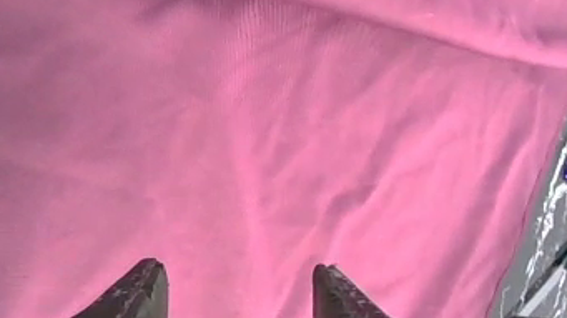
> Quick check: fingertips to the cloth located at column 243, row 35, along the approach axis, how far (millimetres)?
116
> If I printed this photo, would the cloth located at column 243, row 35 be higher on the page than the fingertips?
yes
